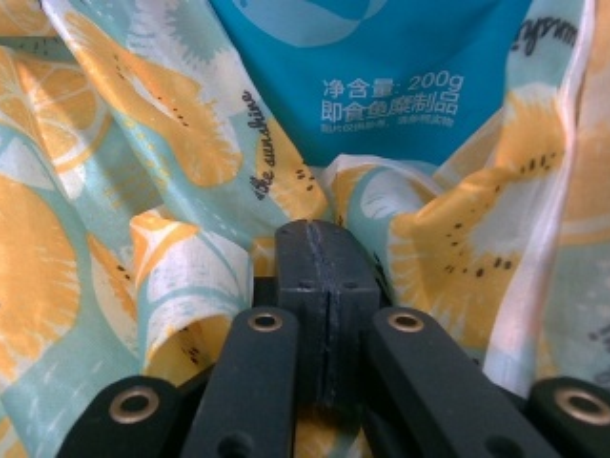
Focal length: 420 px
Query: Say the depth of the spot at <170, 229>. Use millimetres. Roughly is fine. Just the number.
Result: 90
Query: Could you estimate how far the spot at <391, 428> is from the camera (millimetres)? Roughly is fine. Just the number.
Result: 67
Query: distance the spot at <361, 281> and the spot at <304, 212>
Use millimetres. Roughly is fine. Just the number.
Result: 37
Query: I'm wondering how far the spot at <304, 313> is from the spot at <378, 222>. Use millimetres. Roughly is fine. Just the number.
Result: 30
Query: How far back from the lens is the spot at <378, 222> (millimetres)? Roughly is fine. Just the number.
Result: 97
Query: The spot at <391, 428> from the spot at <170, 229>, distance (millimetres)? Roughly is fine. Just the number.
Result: 59
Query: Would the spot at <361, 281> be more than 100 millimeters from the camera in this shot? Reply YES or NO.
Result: NO
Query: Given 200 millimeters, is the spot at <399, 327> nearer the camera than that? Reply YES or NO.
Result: YES
